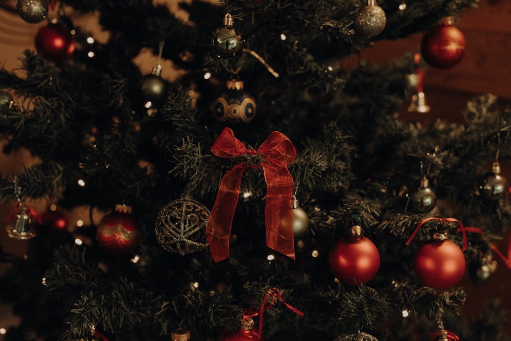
**Between the red ribbon bow and the red ornament with gold stripe located at <118, 231>, which is nearer the lens?**
red ribbon bow

**Give the depth of the red bauble ornament located at <354, 258> relative to the camera. Measure in millimeters.**
952

**I'm wondering how far the black shiny ornament located at <153, 90> is from the owl-shaped ornament located at <234, 105>. Measure in millimeters.**
116

**Depth of the gold glitter ornament located at <182, 226> from the viewer? Measure in millimeters.**
931

**Which of the spot at pixel <211, 225> and the spot at pixel <200, 16> is at the greater distance from the camera?**
spot at pixel <200, 16>

